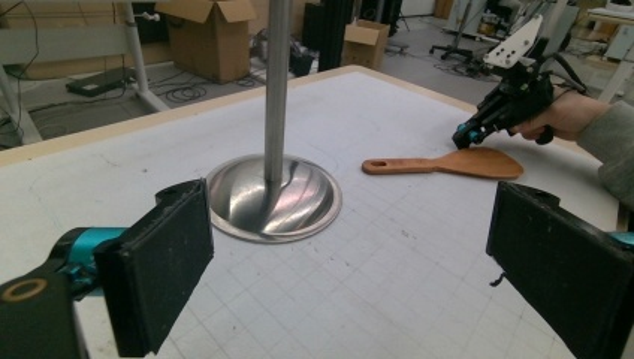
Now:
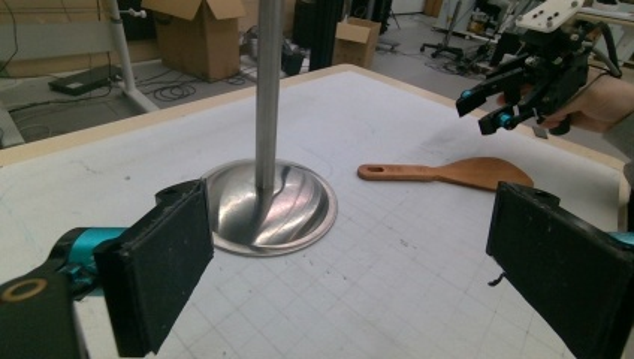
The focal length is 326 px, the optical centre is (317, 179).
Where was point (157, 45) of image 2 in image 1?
[170, 48]
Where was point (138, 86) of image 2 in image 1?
[151, 87]
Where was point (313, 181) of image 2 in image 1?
[319, 176]
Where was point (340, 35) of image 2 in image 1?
[348, 37]
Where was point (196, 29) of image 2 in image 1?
[208, 32]
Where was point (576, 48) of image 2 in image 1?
moved
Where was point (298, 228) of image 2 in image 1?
[304, 218]
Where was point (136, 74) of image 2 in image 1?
[149, 75]
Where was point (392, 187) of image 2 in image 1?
[395, 182]
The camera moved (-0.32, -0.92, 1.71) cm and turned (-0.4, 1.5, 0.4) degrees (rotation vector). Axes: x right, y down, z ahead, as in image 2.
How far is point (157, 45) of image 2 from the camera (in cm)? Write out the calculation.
Match in image 1: (170, 48)
Lens distortion: small
Without the rotation = (170, 48) rotated by (0.4, -1.5, -0.4) degrees = (158, 45)
Shift in x = 158 - 157 = 1 px, too small to triangulate
Depth by eye ~ 237.8 cm
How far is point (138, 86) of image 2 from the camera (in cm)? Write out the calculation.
Match in image 1: (151, 87)
Lens distortion: small
Without the rotation = (151, 87) rotated by (0.4, -1.5, -0.4) degrees = (139, 84)
Shift in y = 84 - 86 = -2 px, too small to triangulate
Depth by eye ~ 202.7 cm
